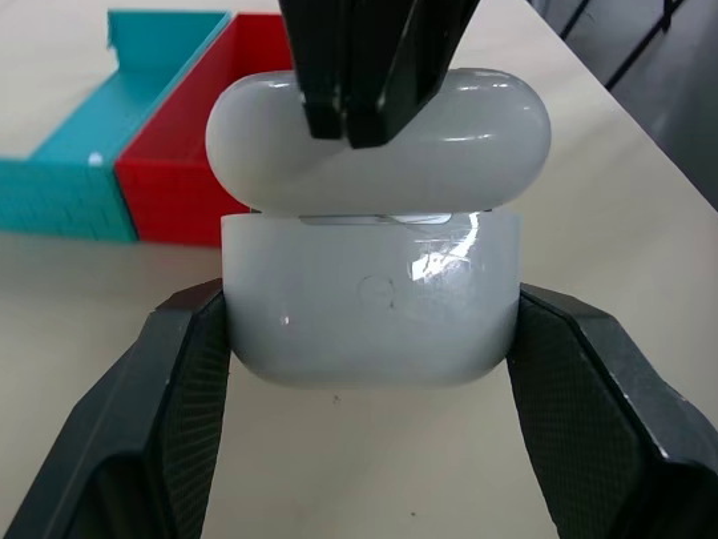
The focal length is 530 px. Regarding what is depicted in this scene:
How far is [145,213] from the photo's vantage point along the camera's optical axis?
215 millimetres

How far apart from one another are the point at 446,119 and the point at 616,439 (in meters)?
0.049

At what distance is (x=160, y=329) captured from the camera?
7.4 centimetres

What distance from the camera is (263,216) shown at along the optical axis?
0.087 meters

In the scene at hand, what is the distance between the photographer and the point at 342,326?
0.088 meters

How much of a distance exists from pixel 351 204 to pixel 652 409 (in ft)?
0.160

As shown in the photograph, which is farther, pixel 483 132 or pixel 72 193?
pixel 72 193

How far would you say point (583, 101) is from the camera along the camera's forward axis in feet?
1.168

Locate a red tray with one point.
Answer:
[193, 143]

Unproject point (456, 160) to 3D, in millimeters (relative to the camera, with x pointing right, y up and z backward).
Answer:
(15, 17, -80)

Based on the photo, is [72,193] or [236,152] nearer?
[236,152]

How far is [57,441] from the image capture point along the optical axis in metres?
0.060

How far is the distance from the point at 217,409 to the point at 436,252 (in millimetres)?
44

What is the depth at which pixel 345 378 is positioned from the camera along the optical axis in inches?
3.61

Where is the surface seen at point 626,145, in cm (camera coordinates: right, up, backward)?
(15.9, 7.4, -31.7)

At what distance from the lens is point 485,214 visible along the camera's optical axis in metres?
0.089

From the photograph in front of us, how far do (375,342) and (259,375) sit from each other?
0.021 metres

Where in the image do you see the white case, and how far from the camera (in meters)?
(372, 316), 0.087 meters
